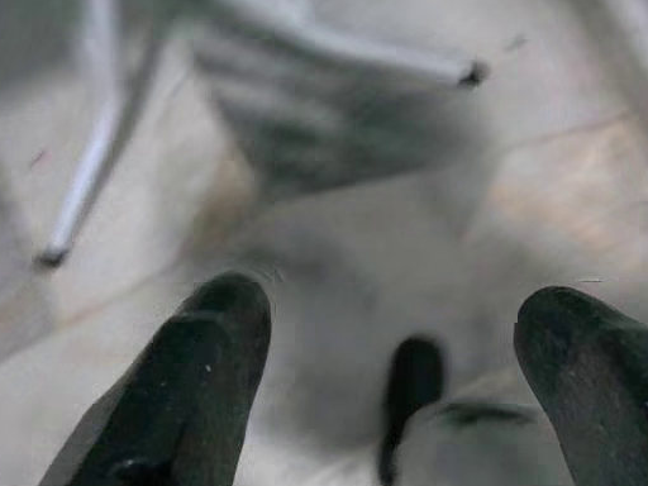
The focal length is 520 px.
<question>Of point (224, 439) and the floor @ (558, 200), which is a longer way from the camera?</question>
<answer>floor @ (558, 200)</answer>
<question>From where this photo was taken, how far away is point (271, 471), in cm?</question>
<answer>61.1</answer>
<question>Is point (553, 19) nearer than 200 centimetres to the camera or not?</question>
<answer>Yes</answer>
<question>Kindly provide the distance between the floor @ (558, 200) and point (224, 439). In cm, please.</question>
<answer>65.2</answer>
